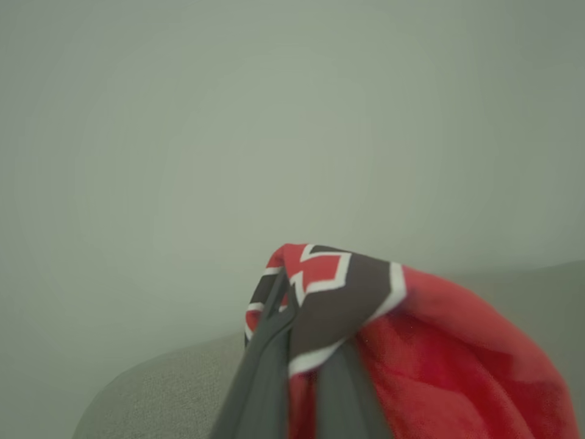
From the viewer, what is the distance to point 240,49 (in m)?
0.377

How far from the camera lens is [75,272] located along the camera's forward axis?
405 mm

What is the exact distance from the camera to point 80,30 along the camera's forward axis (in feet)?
1.046

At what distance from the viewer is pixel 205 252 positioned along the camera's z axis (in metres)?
0.463

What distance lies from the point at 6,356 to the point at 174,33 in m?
0.497

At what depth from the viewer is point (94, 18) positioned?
32.0cm

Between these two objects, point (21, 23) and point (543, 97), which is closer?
point (21, 23)

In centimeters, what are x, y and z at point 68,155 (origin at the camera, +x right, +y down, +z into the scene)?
(-26.2, -7.5, 35.5)

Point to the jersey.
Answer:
(439, 366)

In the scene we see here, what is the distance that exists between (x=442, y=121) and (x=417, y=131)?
0.164 feet

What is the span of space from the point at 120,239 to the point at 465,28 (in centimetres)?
58.8

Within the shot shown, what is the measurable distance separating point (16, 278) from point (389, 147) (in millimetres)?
567

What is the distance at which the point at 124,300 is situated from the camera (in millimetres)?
444

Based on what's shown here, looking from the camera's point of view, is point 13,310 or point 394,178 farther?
point 394,178

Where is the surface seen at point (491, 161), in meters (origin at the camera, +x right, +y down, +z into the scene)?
(0.383, -0.113, 0.575)

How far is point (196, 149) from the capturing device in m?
0.403

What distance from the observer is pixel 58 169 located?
35.7cm

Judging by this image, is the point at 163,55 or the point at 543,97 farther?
the point at 543,97
